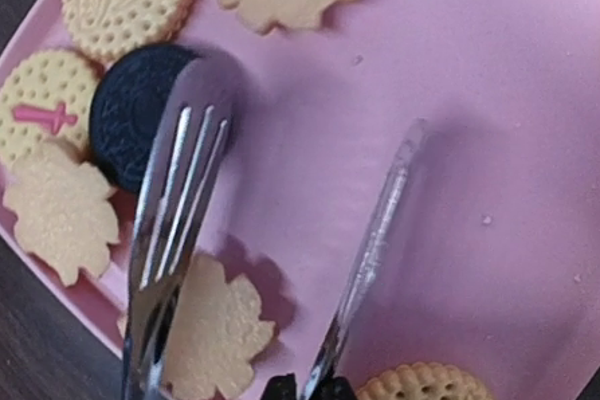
Query: Is the pink tray at (487,30) neither left of the centre nor in the exact middle of the photo?
Result: yes
Query: If I flick the pink tray at (487,30) sideways toward whichever left-or-right border of the image is farthest, does it go right or left?
Result: left
